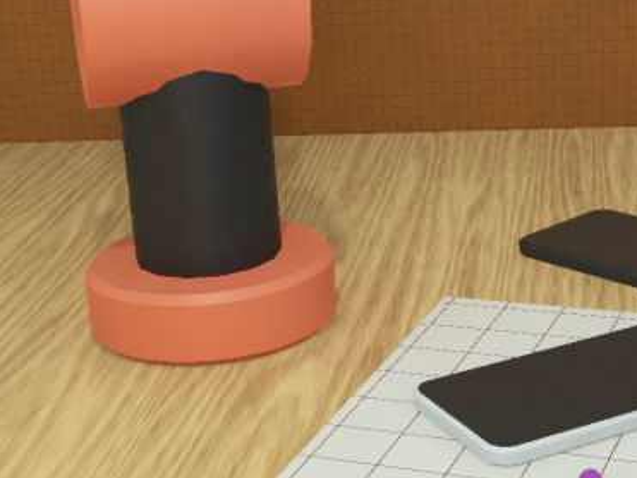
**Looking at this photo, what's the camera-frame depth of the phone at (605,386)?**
Approx. 601 millimeters.

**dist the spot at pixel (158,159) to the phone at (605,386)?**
Approx. 225 millimeters.

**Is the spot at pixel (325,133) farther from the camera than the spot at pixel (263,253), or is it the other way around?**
The spot at pixel (325,133).

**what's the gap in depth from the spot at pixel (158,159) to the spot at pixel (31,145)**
Approx. 422 millimeters.

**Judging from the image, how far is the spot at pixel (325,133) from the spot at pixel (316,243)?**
Approx. 350 millimeters.

